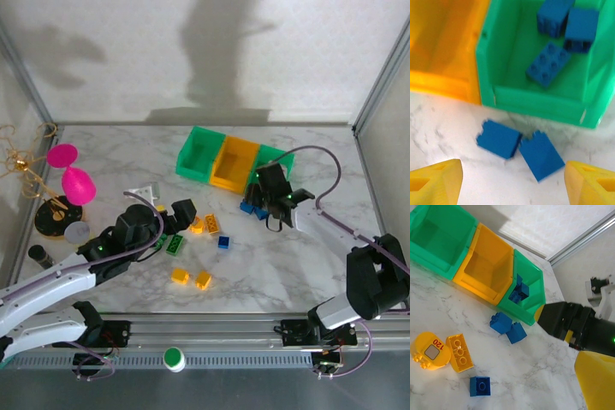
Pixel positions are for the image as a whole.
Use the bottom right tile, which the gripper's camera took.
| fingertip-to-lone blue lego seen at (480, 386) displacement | 0.8 inches left / 7.7 inches down / 4.7 inches forward. |
